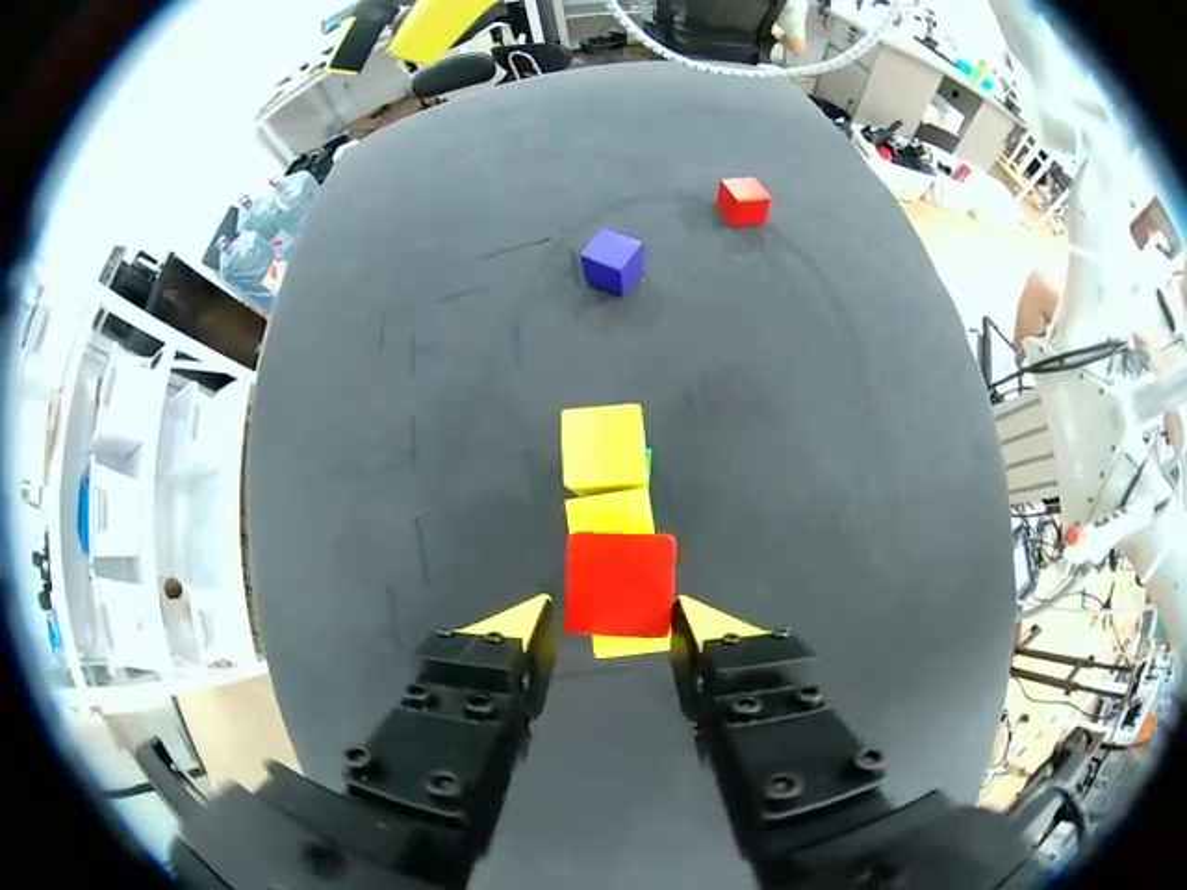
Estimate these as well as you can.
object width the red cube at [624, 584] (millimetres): 31
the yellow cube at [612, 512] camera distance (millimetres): 137
